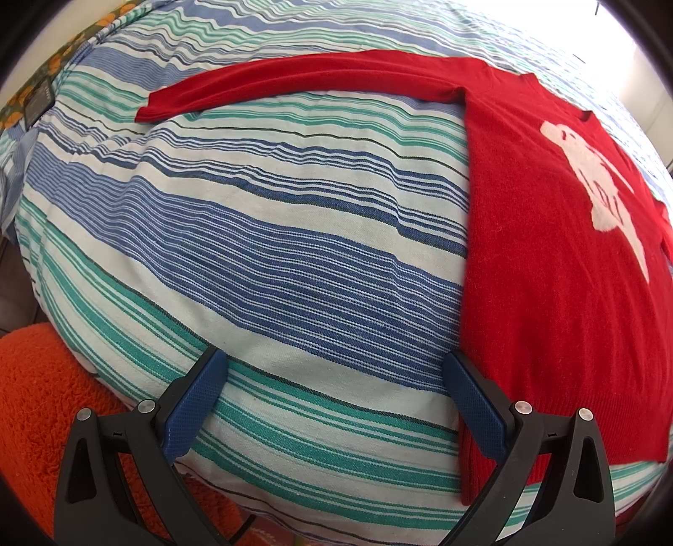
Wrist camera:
Distance of the spot at (435, 174) relative to the spot at (325, 105) in cm?
Answer:
9.5
Tell me the distance from the viewpoint to the spot at (469, 159). In cm, please.
Answer:
13.3
What's the z-distance of the spot at (270, 355) from the camera in cm?
Answer:
10.0
please estimate depth for the spot at (435, 174)
In cm, please.
Answer:
12.7
Measure the straight-line distance from the spot at (469, 159) to the spot at (270, 355). In cm, please.
Answer:
15.7
Which is closest to the camera between the spot at (390, 304) and the spot at (325, 105)?
Answer:
spot at (390, 304)
